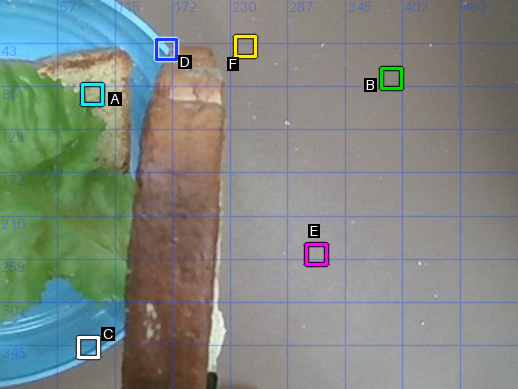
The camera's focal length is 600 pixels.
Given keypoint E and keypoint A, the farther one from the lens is keypoint E.
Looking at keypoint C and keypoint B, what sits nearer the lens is keypoint C.
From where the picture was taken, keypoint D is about 10.7 in away.
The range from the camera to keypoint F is 12.7 in.
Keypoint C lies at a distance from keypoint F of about 7.1 in.
